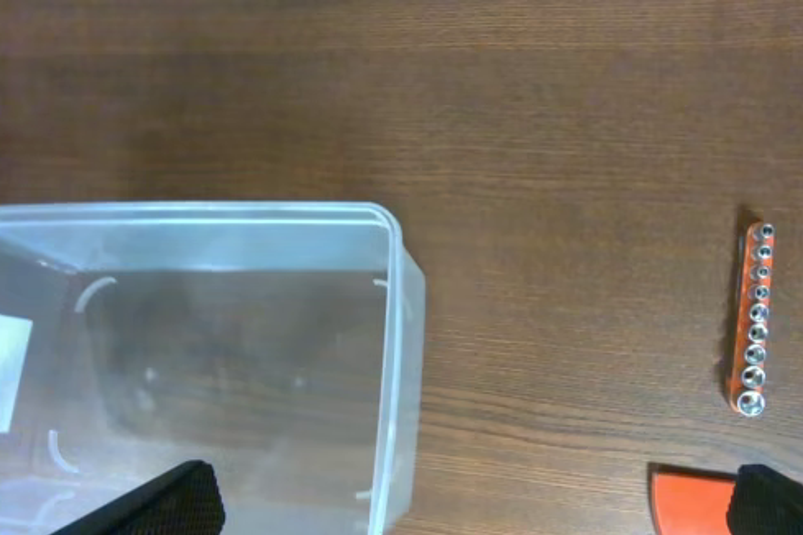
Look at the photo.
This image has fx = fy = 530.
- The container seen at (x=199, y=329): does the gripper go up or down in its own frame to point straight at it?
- down
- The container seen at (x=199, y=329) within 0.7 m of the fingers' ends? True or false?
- true
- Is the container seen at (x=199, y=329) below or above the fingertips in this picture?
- above
